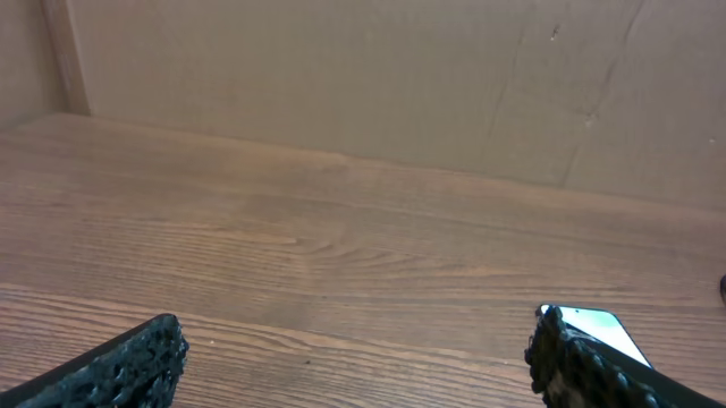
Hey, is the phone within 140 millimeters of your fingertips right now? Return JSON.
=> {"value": false}
